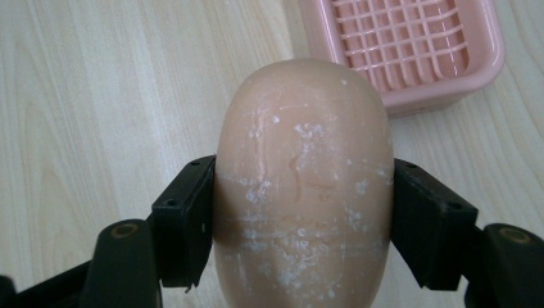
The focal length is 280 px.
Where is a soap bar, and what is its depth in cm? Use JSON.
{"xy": [303, 185], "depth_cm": 7.0}
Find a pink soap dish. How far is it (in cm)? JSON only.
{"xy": [422, 46], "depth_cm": 14.9}
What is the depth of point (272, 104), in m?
0.073
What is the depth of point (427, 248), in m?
0.069
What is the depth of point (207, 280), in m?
0.159
